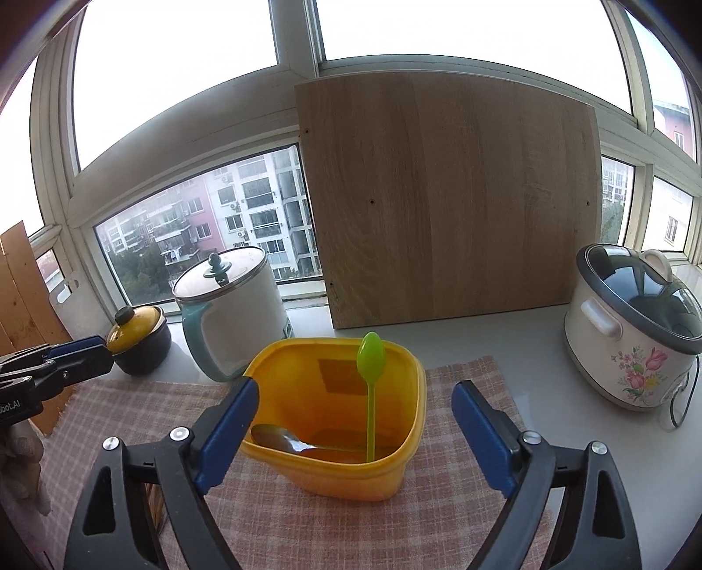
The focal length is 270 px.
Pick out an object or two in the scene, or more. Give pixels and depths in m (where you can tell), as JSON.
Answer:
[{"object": "yellow-lidded clay pot", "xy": [141, 342], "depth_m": 0.389}, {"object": "yellow plastic tub", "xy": [395, 465], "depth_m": 0.139}, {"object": "leaning wooden board", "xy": [448, 206], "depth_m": 0.371}, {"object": "pink checked cloth", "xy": [272, 513], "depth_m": 0.219}, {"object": "flowered slow cooker", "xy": [632, 338]}, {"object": "metal spoon", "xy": [281, 439]}]

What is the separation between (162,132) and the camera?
0.330 m

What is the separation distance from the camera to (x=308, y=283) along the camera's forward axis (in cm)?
58.3

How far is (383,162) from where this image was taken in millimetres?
348

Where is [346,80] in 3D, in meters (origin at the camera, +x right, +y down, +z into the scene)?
(-0.009, -0.326, 0.292)

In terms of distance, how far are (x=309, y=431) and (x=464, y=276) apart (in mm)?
333

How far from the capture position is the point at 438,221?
1.255 feet

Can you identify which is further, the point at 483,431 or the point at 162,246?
the point at 162,246

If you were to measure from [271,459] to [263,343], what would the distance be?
27.4 centimetres

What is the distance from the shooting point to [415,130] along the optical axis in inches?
12.71

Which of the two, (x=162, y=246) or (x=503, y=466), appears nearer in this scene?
(x=503, y=466)

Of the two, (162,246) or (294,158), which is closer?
(294,158)

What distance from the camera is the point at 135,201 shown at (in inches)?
17.23

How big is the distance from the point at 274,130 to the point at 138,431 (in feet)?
1.793

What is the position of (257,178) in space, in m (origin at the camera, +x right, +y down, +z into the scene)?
(-0.188, -0.249, 0.467)

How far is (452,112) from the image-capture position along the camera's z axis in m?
0.304

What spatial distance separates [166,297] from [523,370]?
0.825 m

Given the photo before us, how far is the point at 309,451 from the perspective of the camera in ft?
0.926
